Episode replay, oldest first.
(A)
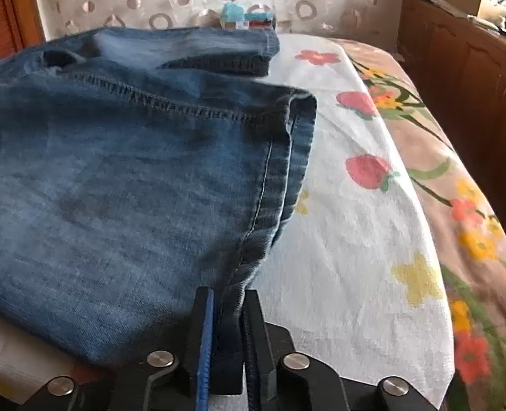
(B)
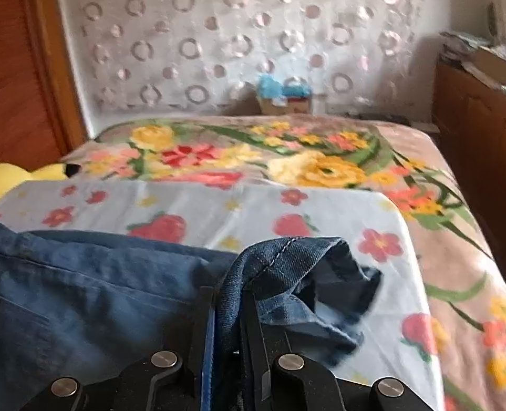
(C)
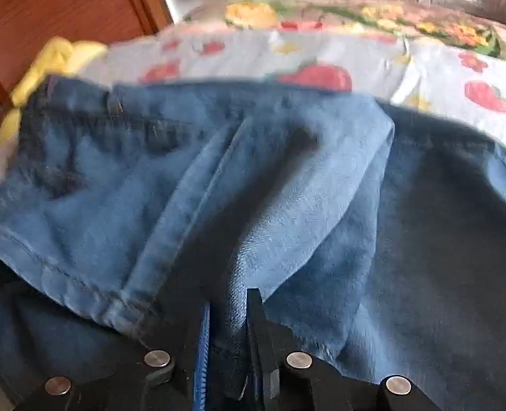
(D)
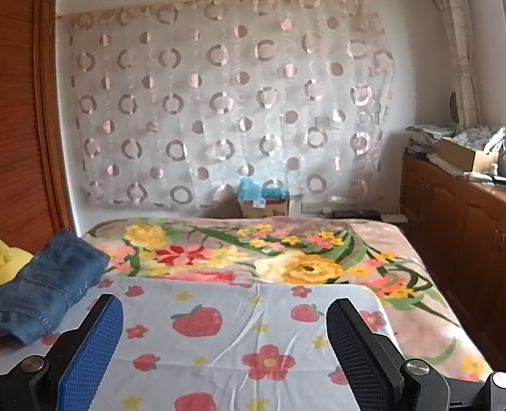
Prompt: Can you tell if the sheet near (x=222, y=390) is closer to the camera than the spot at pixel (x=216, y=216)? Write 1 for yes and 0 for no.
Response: 1

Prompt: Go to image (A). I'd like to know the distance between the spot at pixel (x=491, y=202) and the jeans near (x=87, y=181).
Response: 1.45 m

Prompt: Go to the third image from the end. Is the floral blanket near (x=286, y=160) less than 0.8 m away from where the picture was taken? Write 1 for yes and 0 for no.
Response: 0

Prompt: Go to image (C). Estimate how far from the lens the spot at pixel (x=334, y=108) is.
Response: 0.18 m

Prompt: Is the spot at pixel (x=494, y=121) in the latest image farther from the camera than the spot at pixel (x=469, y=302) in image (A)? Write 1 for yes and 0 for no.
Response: 1

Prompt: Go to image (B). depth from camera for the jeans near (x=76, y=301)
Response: 0.26 m

